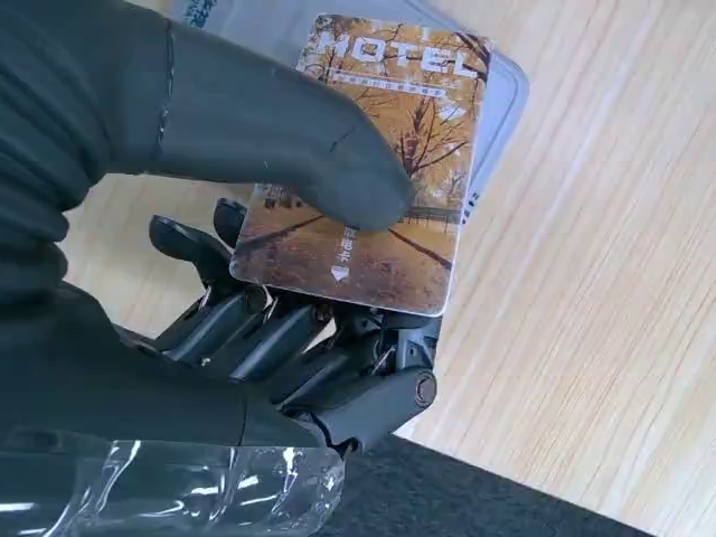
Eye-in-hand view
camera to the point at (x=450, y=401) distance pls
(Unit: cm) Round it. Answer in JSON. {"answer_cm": 22}
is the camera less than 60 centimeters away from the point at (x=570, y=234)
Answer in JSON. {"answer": true}
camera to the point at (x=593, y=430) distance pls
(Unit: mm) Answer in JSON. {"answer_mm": 245}
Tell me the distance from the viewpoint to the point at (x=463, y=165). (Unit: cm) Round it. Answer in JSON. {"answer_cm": 12}
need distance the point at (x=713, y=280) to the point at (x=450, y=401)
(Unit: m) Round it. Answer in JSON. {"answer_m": 0.15}
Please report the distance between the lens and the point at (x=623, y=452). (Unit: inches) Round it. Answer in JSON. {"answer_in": 10}
